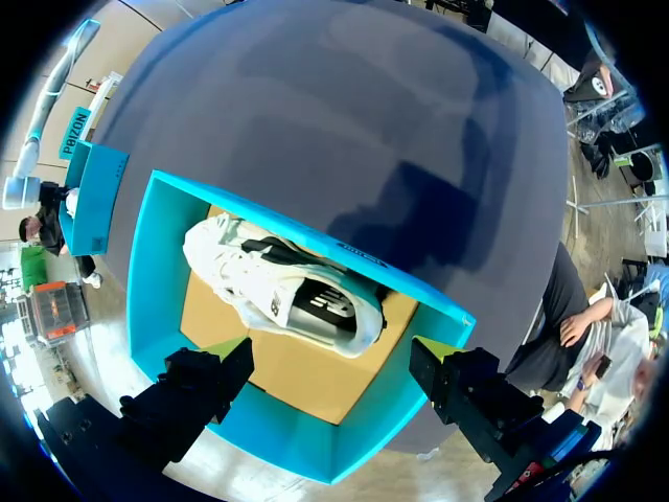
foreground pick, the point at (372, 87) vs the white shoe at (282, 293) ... white shoe at (282, 293)
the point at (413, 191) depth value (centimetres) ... 28.4
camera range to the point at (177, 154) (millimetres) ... 335
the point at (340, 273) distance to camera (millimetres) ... 252
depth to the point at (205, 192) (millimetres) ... 173
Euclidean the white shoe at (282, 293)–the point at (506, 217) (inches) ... 13.3
